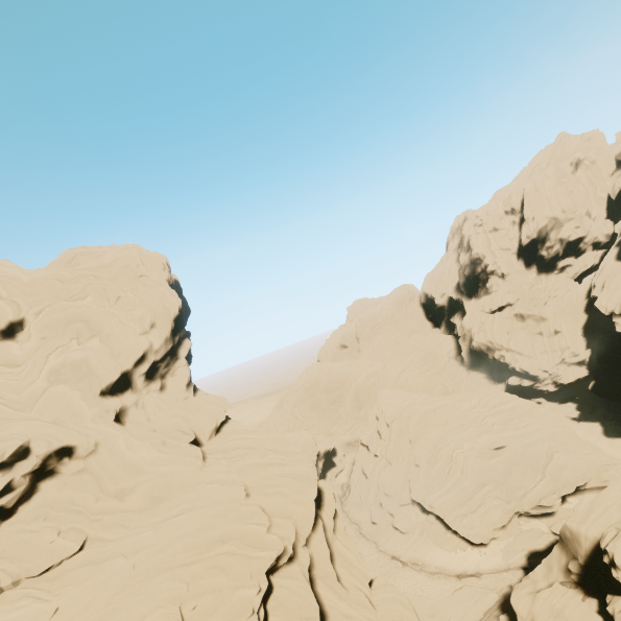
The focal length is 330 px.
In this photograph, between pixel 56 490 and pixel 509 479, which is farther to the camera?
pixel 509 479

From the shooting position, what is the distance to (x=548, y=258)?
65.5 meters

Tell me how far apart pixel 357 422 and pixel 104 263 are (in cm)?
6258

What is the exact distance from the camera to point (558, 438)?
4213 centimetres

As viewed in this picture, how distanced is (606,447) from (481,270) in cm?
3474

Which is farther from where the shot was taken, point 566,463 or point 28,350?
point 566,463

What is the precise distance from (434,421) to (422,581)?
19.2 m

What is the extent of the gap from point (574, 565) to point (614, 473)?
72.2 ft

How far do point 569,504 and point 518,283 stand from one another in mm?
40196

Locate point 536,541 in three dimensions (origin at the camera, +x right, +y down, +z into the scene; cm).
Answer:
(2384, 2436, 3560)

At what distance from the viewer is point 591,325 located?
182 feet

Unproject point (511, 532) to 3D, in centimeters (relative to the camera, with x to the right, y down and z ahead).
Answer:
(2182, 2416, 3660)

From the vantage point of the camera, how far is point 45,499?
2090cm

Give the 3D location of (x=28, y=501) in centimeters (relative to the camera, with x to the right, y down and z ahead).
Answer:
(-1787, 1212, 2080)

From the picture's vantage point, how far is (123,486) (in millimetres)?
23169

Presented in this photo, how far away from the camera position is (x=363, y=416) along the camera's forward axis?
3093 inches

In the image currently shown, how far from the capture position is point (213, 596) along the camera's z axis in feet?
58.6

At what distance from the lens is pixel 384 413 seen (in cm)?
5177

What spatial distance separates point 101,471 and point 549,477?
44960 millimetres

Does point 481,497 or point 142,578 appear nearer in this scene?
point 142,578

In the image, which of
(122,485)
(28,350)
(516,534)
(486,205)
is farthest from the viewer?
(486,205)

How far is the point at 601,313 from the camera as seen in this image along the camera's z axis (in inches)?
2139

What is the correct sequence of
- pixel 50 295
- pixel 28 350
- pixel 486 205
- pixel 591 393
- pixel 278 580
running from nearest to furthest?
1. pixel 278 580
2. pixel 28 350
3. pixel 50 295
4. pixel 591 393
5. pixel 486 205
